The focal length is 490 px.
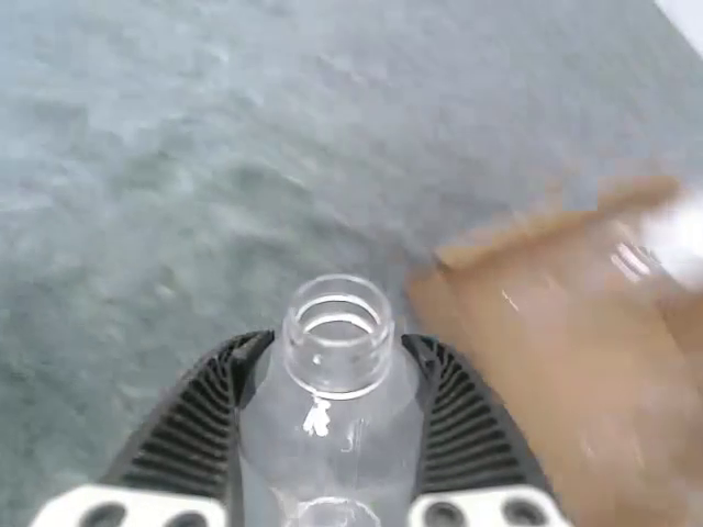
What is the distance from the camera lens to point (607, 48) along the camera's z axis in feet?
1.203

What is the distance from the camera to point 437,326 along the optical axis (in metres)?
0.248

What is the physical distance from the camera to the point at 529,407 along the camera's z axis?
0.269m

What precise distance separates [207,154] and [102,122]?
0.054m

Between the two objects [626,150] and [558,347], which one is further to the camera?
[626,150]

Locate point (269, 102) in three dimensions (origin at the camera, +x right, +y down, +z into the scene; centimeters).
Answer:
(-5.3, -9.3, 28.6)

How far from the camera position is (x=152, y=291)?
9.49 inches

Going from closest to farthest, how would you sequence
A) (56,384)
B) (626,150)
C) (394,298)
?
(56,384), (394,298), (626,150)

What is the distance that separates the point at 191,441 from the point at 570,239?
0.273 m

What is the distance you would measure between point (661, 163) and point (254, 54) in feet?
0.928

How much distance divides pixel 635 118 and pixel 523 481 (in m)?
0.348

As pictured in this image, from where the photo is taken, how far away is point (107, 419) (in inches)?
8.70

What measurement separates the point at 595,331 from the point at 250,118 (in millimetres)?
235

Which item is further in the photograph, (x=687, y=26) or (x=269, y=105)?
(x=687, y=26)

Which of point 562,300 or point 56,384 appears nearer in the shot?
point 56,384

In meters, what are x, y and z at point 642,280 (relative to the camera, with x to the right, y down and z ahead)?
(0.175, 0.010, 0.311)

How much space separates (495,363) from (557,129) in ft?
0.550

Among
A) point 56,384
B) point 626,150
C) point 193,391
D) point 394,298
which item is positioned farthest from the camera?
point 626,150

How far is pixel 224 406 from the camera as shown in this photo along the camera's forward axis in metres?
0.100

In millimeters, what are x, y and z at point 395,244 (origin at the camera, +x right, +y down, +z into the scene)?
(19, -12, 279)

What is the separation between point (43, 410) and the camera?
0.216 meters

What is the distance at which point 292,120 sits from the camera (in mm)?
286

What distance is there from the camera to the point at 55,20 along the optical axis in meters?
0.270
